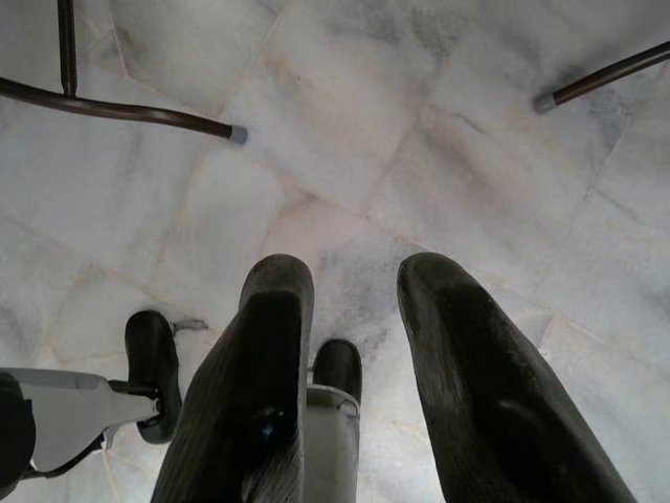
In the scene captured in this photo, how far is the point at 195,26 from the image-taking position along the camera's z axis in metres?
0.690

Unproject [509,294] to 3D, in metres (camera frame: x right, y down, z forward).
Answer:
(0.256, 0.072, 0.628)

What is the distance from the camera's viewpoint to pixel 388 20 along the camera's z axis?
26.45 inches

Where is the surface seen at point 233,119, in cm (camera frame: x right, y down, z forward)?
(-16.4, -20.1, 67.2)

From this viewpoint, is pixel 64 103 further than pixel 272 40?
No

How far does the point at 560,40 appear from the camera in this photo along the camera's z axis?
2.143 feet

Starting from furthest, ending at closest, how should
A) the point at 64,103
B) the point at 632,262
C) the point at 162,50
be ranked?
the point at 162,50 → the point at 632,262 → the point at 64,103

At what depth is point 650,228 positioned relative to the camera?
62.7 centimetres

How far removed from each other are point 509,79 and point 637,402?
0.515 metres

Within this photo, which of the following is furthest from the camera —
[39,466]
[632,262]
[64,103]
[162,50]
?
[162,50]

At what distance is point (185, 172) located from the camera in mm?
669

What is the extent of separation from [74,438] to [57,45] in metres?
0.633

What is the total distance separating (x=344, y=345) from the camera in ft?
2.045

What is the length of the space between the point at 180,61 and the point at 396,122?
364mm

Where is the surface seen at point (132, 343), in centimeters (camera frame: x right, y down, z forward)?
(-29.8, 14.1, 61.3)

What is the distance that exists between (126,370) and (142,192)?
0.278 m

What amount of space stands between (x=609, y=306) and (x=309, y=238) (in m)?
0.456

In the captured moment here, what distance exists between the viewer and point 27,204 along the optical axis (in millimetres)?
680

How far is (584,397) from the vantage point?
2.015 ft

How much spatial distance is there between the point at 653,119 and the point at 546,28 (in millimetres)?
212

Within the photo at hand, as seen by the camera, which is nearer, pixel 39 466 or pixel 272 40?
pixel 39 466

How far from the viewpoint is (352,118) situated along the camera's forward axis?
0.661 meters
